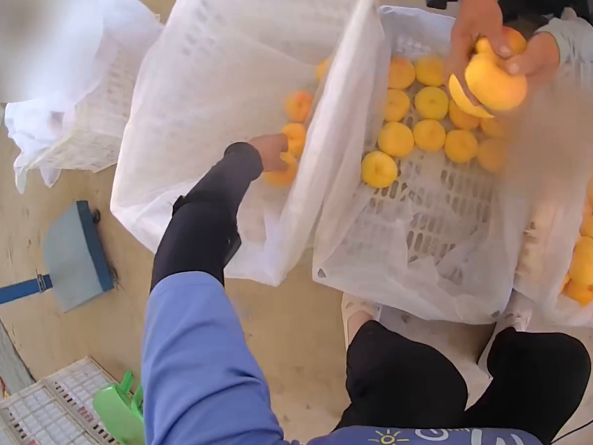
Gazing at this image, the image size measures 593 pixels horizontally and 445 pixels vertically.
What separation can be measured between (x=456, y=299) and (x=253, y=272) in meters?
0.346

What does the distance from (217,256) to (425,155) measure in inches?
18.71

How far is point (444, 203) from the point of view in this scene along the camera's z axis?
1.929 ft

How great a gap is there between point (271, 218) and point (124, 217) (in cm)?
25.9

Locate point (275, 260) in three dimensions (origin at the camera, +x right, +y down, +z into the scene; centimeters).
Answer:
(-2.9, 5.2, 41.0)

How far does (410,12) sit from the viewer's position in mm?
417

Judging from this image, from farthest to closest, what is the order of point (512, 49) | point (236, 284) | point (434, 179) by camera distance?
point (236, 284) → point (434, 179) → point (512, 49)

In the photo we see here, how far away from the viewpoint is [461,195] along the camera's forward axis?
575 mm

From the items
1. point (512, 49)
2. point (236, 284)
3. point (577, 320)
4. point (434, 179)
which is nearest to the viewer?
point (512, 49)

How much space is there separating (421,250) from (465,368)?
0.345 metres

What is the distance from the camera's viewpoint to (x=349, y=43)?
1.154 feet

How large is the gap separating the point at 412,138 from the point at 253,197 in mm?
342

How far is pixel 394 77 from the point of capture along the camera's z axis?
56.0 centimetres

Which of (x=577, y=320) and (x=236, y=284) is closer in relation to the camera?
(x=577, y=320)

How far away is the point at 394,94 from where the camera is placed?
56.8 cm

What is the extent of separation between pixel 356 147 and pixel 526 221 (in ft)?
1.144

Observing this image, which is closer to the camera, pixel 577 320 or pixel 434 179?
pixel 577 320

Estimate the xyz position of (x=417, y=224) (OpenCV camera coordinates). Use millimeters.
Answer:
(256, 6, 605)

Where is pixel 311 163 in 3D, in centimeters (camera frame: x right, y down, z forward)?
(1.8, -7.3, 37.2)

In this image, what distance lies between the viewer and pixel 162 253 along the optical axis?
29.6 centimetres

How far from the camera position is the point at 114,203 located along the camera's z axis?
46.7cm

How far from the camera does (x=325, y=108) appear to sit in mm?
366
